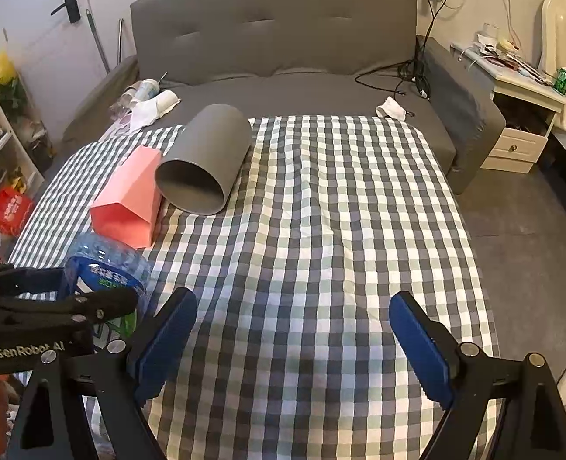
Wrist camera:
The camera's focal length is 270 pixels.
Tell me the distance from the camera to the checked tablecloth at pixel 337,230. In cm, please. Answer in a sentence.
In camera coordinates, the checked tablecloth at pixel 337,230 has a depth of 23 centimetres.

Give the depth of the grey sofa at pixel 276,38 relative to the camera. In cm, please. Answer in a sentence.
The estimated depth of the grey sofa at pixel 276,38 from the camera is 81 centimetres.

How long would a straight line from the spot at 138,258 to the checked tablecloth at pixel 337,230 be? In cm, please. Answer in a sentence.
Taking depth into account, the spot at 138,258 and the checked tablecloth at pixel 337,230 are 16 centimetres apart.

